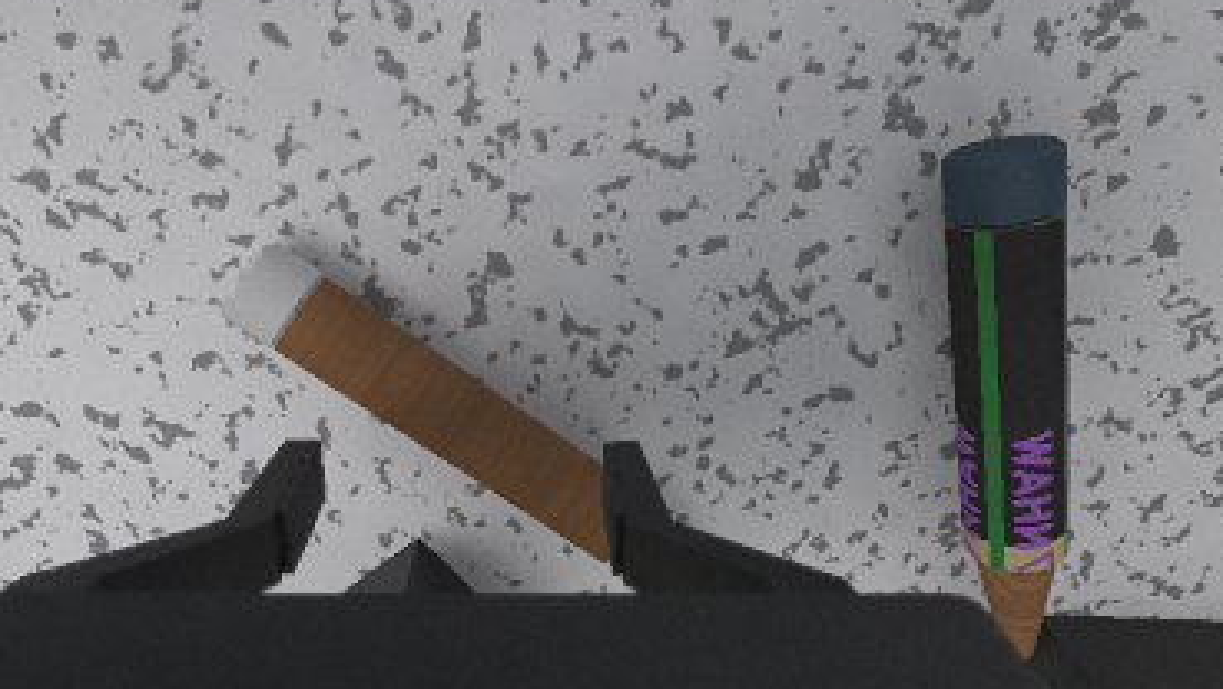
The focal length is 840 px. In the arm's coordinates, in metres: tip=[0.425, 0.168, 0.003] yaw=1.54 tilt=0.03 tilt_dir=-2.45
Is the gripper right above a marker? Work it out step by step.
Marker: at (419, 392)
Spot straight below the gripper: (478, 399)
Error right in the picture ≈ -0.010 m
Error up in the picture ≈ 0.003 m
Picture right, in the arm's axes = (cos(yaw), sin(yaw)) = (cos(1.54), sin(1.54)) = (0.031, 1.000)
Picture up, in the arm's axes = (-sin(yaw), cos(yaw)) = (-1.000, 0.031)
Move = error right × picture right + error up × picture up = -0.010 × (0.031, 1.000) + 0.003 × (-1.000, 0.031) = (-0.003, -0.010) m
Goal = tip + move = (0.425, 0.168) + (-0.003, -0.010) = (0.422, 0.158) m
Distance to move = √((-0.003)² + (-0.010)²) = 0.010 m
Lined up (within 0.02 m)? 0.010 < 0.02, so yes
